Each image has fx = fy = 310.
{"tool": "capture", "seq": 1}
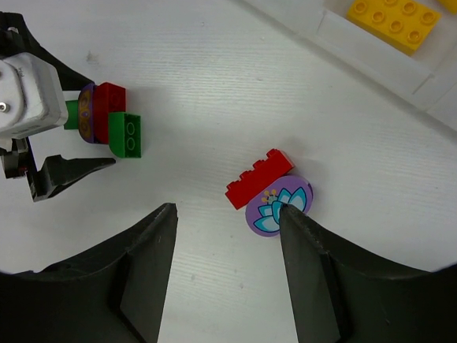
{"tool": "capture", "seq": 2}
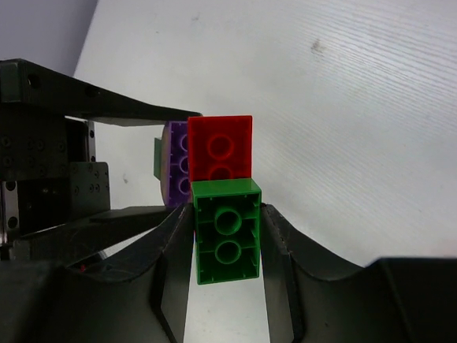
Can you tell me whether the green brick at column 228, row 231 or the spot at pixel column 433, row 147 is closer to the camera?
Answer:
the green brick at column 228, row 231
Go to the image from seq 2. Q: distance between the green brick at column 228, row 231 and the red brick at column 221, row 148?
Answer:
roughly 41 mm
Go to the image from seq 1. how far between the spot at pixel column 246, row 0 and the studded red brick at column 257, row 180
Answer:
roughly 176 mm
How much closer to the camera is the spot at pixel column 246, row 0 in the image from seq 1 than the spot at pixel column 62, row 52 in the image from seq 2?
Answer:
343 mm
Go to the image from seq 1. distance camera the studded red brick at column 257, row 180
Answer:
roughly 272 mm
